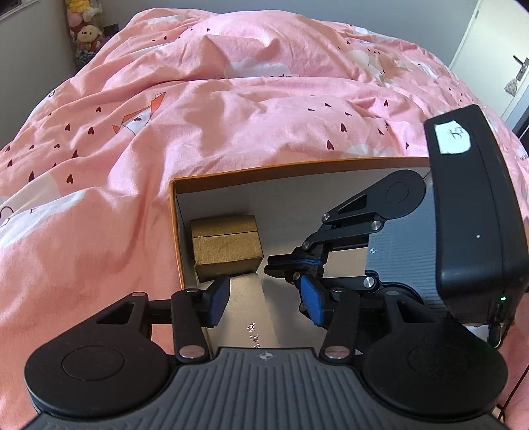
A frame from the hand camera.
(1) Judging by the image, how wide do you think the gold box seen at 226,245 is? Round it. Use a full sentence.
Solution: A gripper closing on the gold box seen at 226,245 needs an opening of about 6 centimetres.
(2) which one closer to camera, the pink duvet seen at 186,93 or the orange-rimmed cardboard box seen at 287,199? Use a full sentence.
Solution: Of the two, the pink duvet and the orange-rimmed cardboard box seen at 287,199, the one nearest the camera is the orange-rimmed cardboard box.
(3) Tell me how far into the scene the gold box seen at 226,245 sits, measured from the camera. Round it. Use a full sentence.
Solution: The gold box seen at 226,245 lies at roughly 21 centimetres from the camera.
